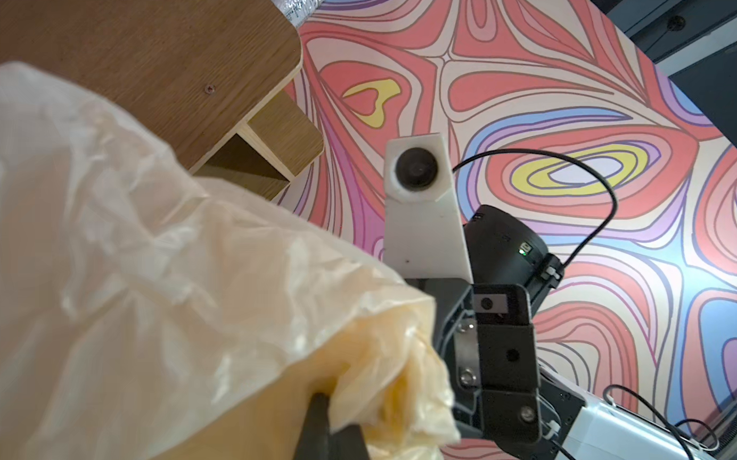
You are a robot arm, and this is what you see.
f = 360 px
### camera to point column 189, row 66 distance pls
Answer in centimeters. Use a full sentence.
The depth of point column 189, row 66 is 27.5 centimeters.

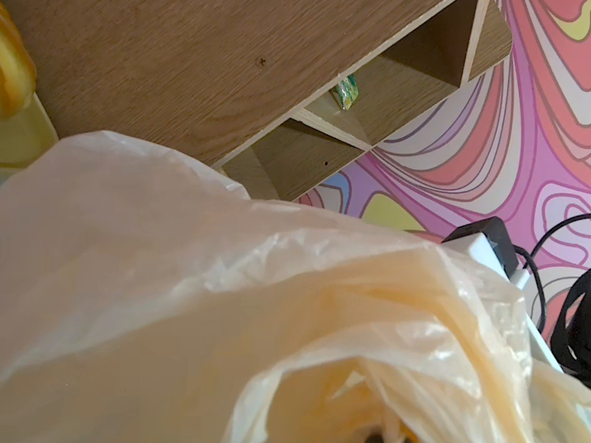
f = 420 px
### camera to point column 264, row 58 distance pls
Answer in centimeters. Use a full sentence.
The depth of point column 264, row 58 is 29.2 centimeters.

